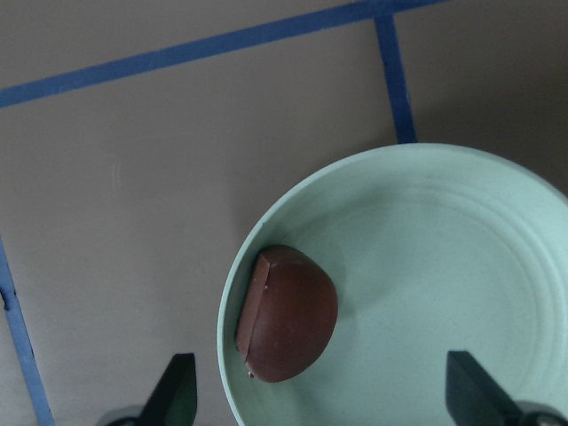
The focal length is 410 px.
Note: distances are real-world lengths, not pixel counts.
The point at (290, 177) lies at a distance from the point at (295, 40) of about 7.2cm.
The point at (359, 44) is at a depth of 21.3cm.
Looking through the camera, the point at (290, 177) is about 22.2cm away.
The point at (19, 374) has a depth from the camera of 24.6cm.
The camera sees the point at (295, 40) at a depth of 21.5cm.
